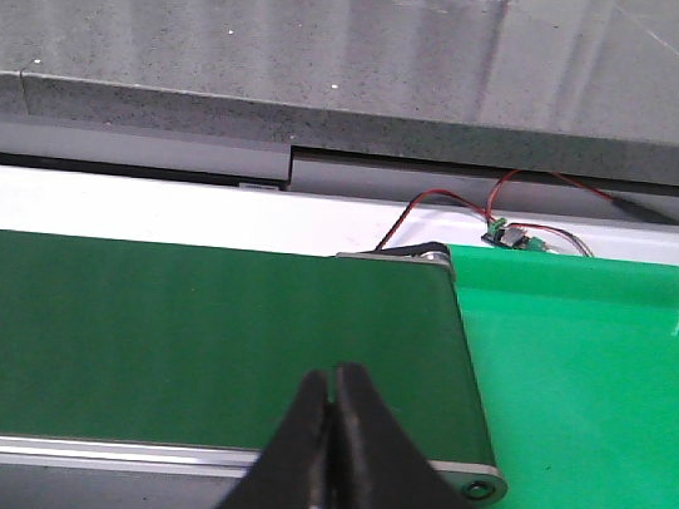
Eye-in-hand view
Input: i need the depth for the bright green tray at (606, 389)
Report lengths in cm. Format: JSON
Output: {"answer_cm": 42.5}
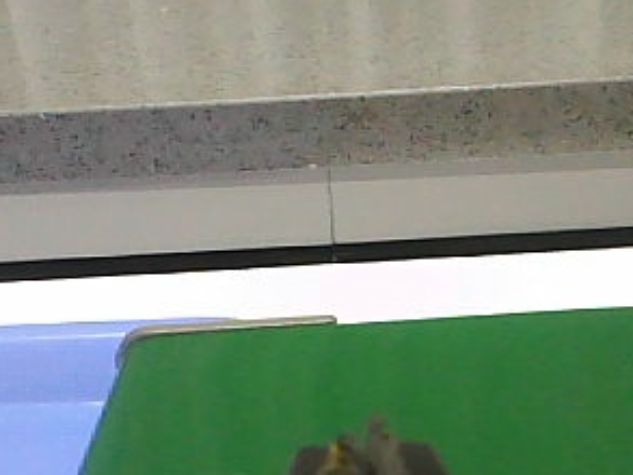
Input: i need the depth for the surface at (249, 411)
Report lengths in cm. Format: JSON
Output: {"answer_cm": 34.1}
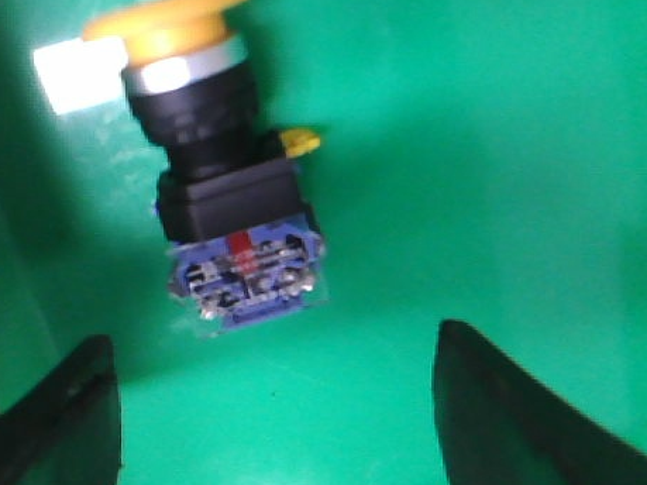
Input: i need the depth for the button at (207, 162)
Report lengths in cm. Format: JSON
Output: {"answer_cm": 14.7}
